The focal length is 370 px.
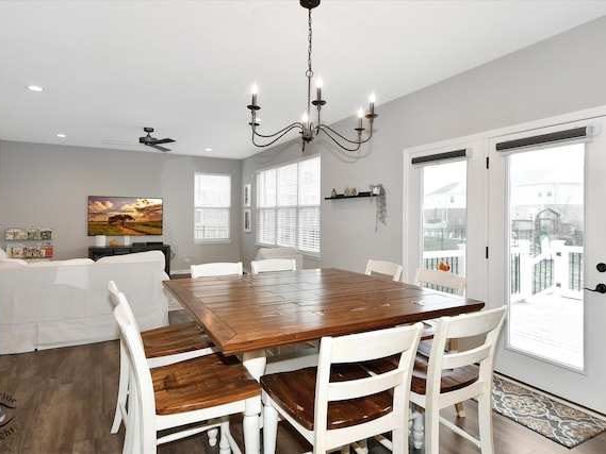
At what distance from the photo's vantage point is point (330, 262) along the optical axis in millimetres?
5351

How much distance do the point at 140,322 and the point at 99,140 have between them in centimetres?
419

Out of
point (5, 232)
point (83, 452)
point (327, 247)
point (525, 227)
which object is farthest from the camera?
point (5, 232)

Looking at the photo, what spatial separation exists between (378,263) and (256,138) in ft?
13.1

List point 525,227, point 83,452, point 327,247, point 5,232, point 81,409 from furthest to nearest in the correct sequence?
point 5,232, point 327,247, point 525,227, point 81,409, point 83,452

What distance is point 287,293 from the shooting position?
7.13ft

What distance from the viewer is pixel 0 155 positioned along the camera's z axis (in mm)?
6569

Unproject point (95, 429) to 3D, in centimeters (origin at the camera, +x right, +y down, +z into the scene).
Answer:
(-128, 124, 225)

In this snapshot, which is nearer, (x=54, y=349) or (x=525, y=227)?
(x=525, y=227)

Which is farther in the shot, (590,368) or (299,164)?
(299,164)

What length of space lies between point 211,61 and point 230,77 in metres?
0.38

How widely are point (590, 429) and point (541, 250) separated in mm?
1218

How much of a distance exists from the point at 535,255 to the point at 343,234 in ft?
8.21

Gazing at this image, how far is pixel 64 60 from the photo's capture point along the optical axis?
320 cm

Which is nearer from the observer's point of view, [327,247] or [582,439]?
[582,439]

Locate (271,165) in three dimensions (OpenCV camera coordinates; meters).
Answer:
(-0.63, -1.22, 7.27)

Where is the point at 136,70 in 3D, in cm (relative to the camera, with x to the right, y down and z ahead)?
(-156, -147, 344)

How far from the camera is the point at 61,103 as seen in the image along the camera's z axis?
14.6 feet

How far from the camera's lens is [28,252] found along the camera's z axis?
22.0 feet

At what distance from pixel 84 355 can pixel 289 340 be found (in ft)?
9.69

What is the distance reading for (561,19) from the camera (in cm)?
256

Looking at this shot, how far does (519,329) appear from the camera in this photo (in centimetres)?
305

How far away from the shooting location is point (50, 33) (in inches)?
108
